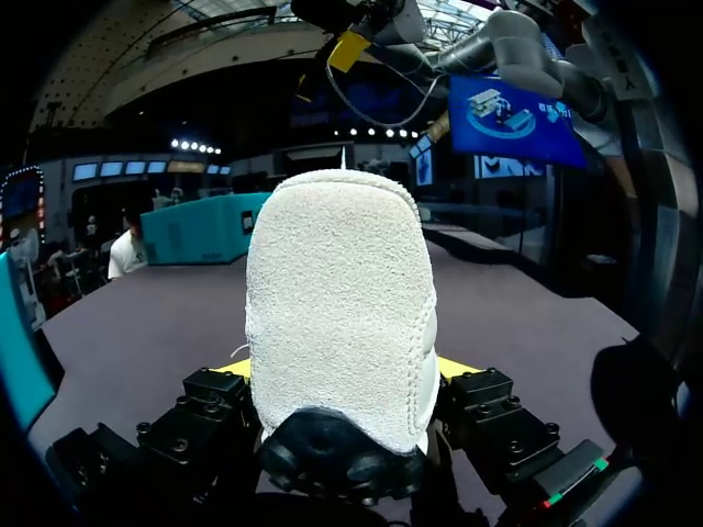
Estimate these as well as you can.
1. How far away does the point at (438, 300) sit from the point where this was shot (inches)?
10.2 inches
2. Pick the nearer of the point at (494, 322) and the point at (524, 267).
the point at (494, 322)
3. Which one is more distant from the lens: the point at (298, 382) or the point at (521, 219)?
the point at (521, 219)
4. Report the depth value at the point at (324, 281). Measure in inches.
2.7 inches
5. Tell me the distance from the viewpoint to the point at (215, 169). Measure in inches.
175.4 inches
